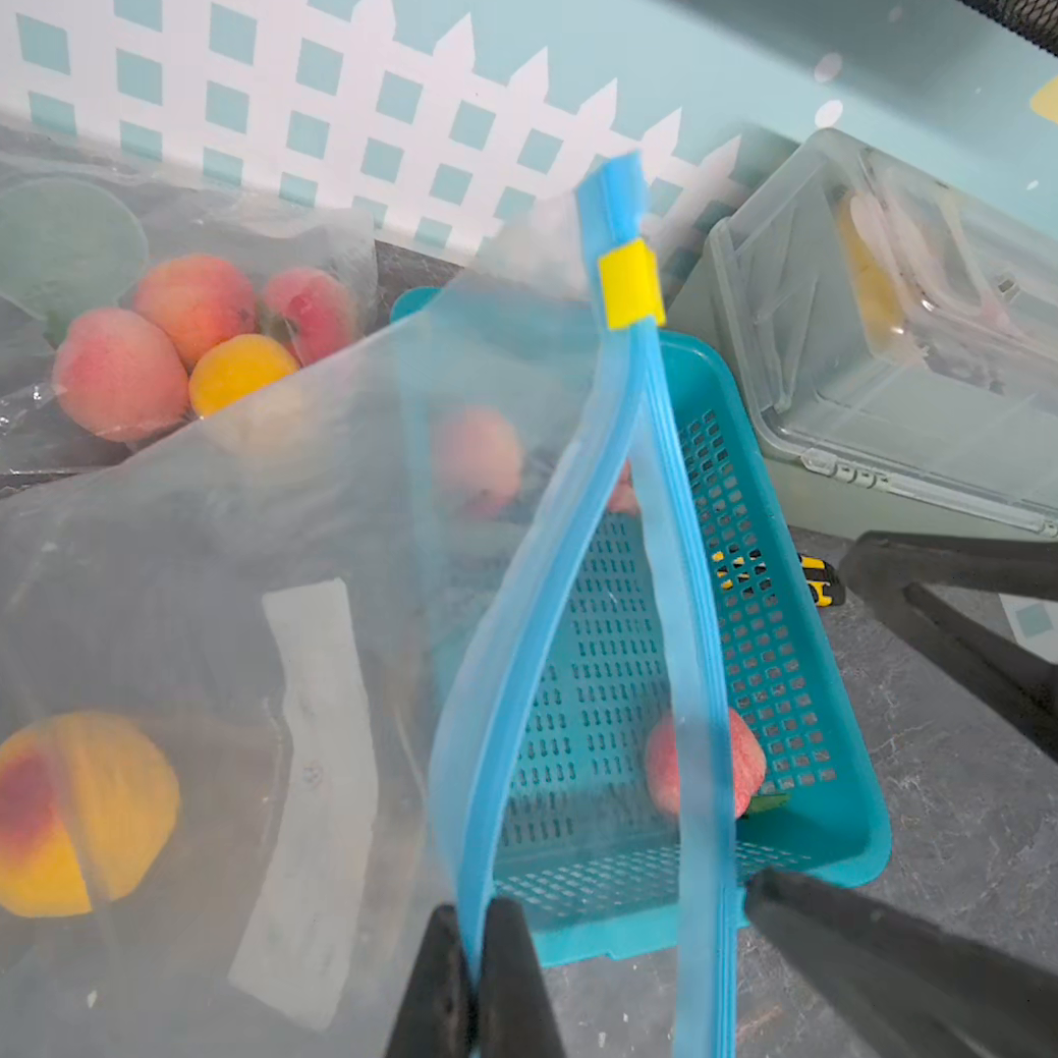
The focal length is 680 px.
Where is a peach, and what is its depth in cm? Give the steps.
Pixel: (114, 372)
Edge pixels: (59, 404), (173, 347)
Size in pixels = √((173 - 59)² + (404 - 347)²) = 127 px
True size ≈ 6.7 cm
Depth = focal length · true size / size in pixels = 680 · 6.7 / 127 = 35.9 cm
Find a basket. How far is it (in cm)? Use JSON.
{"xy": [814, 826], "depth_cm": 40.8}
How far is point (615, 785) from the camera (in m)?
0.452
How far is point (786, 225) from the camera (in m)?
0.519
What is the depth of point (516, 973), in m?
0.079
